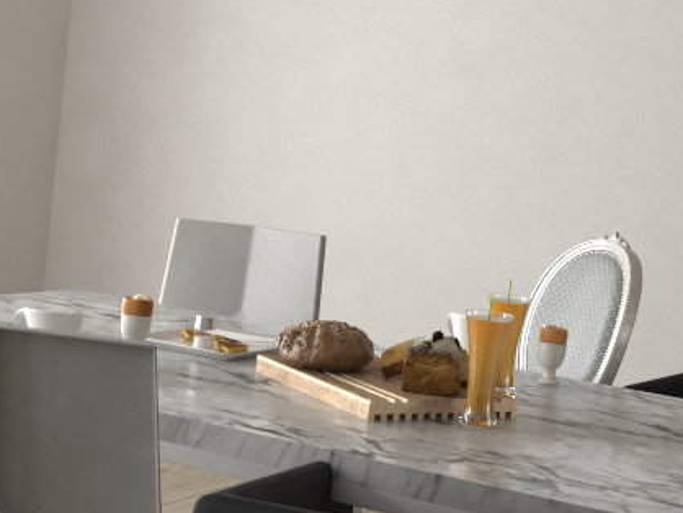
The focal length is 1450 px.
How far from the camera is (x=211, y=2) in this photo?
5.70 metres

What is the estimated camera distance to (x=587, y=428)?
7.04ft

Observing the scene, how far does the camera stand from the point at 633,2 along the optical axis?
4.82 metres

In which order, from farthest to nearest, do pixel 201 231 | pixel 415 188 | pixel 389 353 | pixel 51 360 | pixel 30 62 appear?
pixel 30 62 → pixel 415 188 → pixel 201 231 → pixel 389 353 → pixel 51 360

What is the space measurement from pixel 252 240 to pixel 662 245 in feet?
6.20

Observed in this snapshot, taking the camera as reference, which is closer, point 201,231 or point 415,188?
point 201,231

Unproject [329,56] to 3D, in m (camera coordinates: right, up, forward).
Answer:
(-0.04, 0.75, 5.44)

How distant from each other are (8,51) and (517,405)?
4.08 metres

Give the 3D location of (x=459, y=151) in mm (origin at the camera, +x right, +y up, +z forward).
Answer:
(425, 378, 5168)

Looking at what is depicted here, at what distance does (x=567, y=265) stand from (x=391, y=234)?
2.27m

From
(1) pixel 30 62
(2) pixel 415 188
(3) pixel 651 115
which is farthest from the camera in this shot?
(1) pixel 30 62

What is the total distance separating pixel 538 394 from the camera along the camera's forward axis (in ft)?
7.89

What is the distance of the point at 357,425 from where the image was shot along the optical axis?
202cm

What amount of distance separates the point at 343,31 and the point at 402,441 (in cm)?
363

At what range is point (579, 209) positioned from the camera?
4942mm

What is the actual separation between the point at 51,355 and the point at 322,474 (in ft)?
1.31

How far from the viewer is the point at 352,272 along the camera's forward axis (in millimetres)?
5406

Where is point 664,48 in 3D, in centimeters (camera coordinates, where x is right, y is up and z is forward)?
(108, 70, 477)

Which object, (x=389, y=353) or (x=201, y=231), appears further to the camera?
(x=201, y=231)

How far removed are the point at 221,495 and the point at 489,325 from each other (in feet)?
2.01

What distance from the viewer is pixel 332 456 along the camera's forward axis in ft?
6.07

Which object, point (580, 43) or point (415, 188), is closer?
point (580, 43)

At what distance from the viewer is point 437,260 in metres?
5.23
